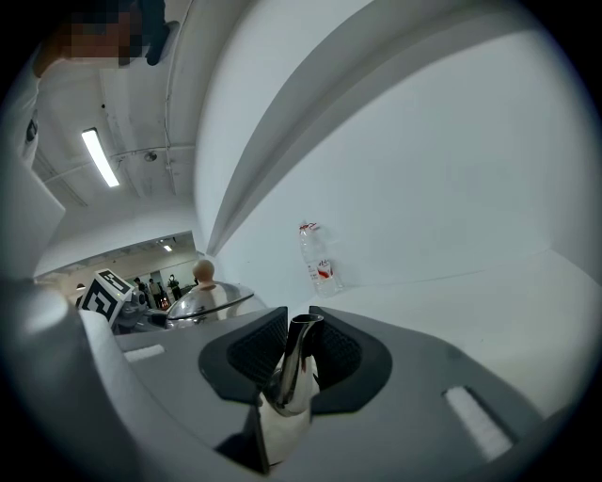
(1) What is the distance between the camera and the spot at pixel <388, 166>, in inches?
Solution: 13.6 in
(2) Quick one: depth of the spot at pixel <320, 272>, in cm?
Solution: 52.4 cm
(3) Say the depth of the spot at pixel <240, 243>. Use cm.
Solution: 133.2 cm
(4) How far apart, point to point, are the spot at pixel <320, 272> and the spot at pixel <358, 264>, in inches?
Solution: 5.8 in
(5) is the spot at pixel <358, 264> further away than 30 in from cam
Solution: No
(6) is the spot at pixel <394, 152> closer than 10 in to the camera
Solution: No
